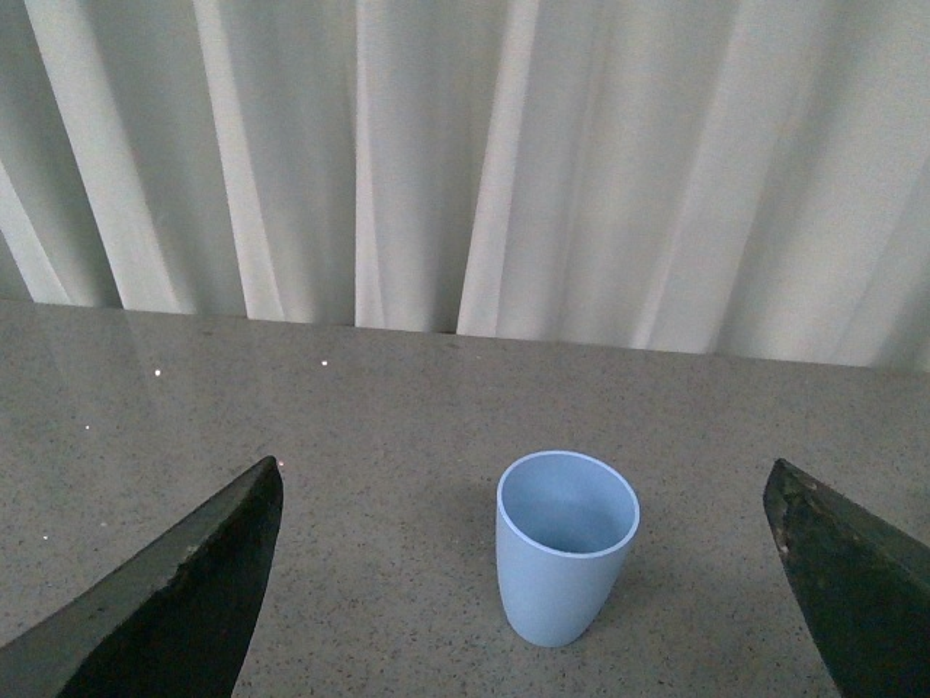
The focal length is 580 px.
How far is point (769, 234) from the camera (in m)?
0.599
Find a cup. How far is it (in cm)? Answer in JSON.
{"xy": [567, 508], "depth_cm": 37.1}
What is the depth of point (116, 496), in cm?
44.2
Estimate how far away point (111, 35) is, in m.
0.518
